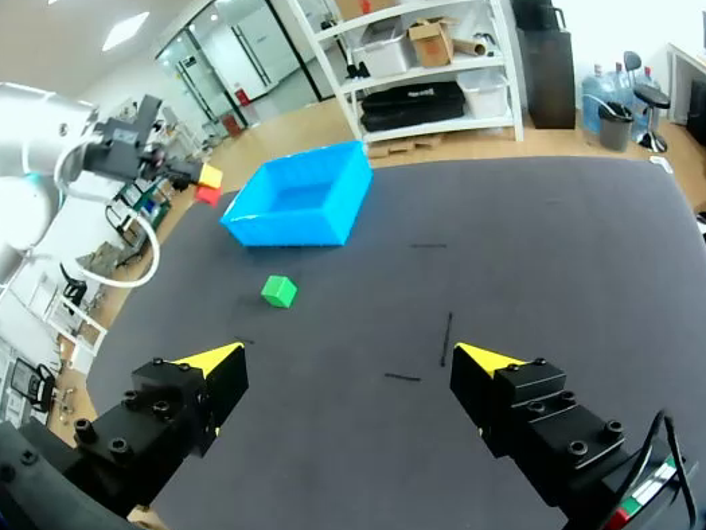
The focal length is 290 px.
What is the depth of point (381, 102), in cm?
178.4
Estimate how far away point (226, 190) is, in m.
2.714
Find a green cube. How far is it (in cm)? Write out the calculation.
Position in the image: (277, 289)
Edge pixels: (263, 283), (295, 299)
Span in the image = sqrt((295 - 263)**2 + (299 - 283)**2) = 36 px
Physical span ~ 4.8 cm
Depth = focal length * physical span / span in the image = 290 * 4.8 / 36 = 38.7 cm
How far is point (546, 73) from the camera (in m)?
1.189
